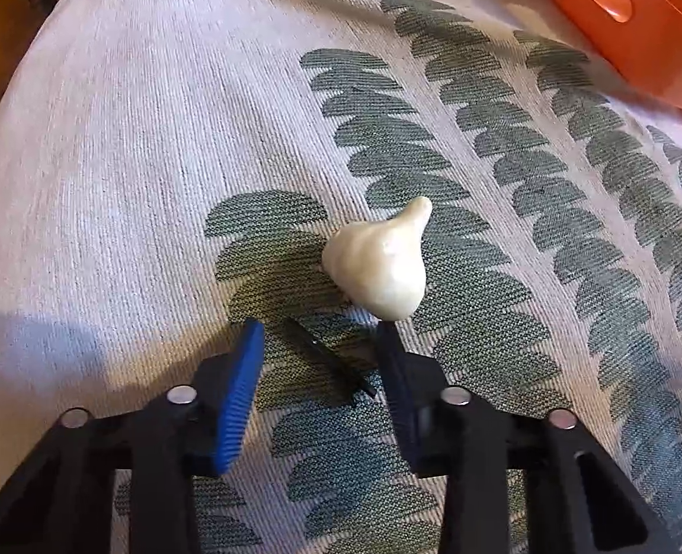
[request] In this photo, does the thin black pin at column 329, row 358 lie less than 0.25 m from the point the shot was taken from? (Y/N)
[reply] Y.
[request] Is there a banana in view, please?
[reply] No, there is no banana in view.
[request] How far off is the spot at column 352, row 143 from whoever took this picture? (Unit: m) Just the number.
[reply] 0.150
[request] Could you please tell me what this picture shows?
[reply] A black gripper with a blue pad on one finger is reaching toward a cream-coloured, garlic-shaped object and a thin black item on a leaf-patterned cloth, with part of an orange-red object in the top right corner.
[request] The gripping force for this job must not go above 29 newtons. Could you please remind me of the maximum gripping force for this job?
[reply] The maximum gripping force is 29 newtons.
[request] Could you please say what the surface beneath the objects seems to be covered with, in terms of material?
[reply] It seems to be covered with woven fabric.
